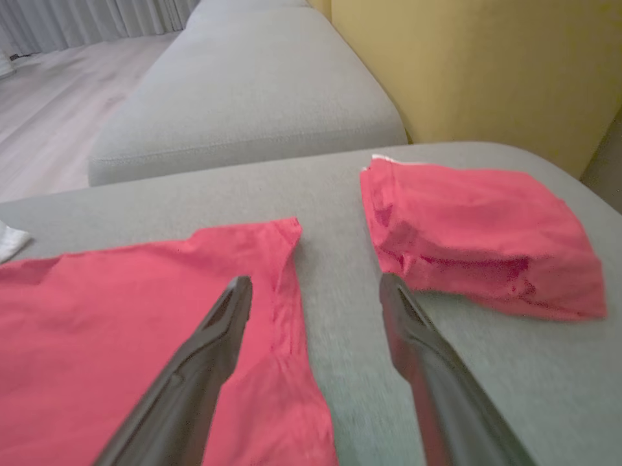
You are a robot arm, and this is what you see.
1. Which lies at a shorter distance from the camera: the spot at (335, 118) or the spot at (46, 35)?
the spot at (335, 118)
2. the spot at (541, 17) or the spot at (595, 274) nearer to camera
the spot at (595, 274)
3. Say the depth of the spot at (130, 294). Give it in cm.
about 21.3 centimeters
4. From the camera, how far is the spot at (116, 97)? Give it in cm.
about 179.4 centimeters
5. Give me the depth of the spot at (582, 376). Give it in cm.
about 17.1 centimeters
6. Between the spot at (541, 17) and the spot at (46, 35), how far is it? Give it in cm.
about 405.7 centimeters
